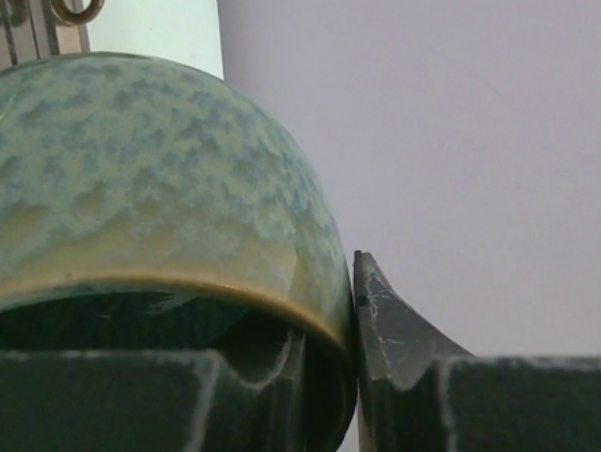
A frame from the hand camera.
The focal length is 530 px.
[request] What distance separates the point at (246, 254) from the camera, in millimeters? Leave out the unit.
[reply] 89
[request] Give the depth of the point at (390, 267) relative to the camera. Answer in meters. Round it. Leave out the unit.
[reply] 0.85
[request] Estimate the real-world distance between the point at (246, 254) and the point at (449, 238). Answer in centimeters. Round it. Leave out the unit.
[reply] 77
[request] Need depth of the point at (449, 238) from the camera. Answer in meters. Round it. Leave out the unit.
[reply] 0.82
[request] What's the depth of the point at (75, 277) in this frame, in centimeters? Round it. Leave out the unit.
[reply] 8
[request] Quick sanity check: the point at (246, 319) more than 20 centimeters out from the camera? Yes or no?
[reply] no
